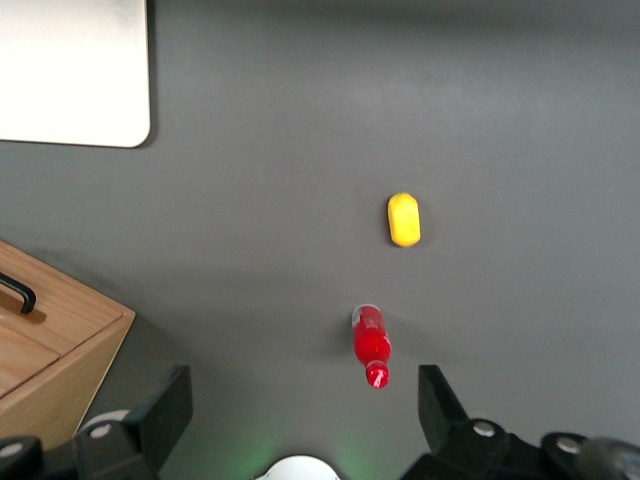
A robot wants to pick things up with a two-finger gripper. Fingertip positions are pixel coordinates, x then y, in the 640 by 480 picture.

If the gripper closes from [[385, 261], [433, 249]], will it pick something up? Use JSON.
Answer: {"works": false, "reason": "misses"}

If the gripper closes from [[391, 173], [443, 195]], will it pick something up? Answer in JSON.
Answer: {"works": false, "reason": "misses"}

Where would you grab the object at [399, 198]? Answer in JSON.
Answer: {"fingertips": [[381, 221], [420, 216]]}

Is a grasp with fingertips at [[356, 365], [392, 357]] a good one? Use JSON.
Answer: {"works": true}

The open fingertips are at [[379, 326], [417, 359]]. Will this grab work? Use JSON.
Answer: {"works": false, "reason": "misses"}

